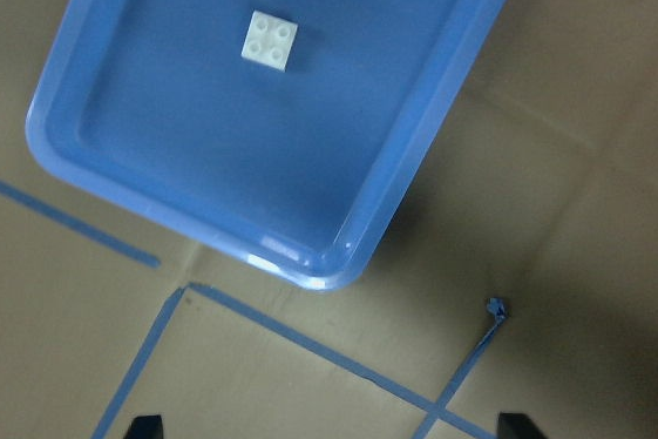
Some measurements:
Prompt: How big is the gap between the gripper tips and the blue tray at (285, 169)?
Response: About 277 mm

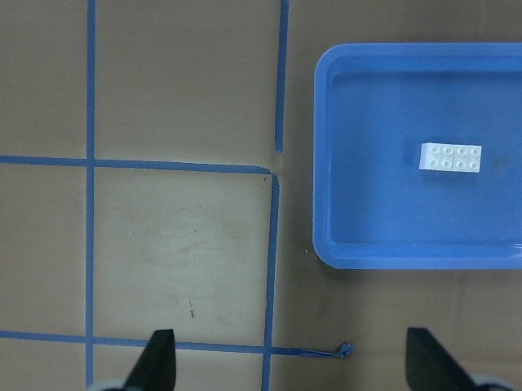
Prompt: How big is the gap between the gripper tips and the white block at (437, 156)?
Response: About 368 mm

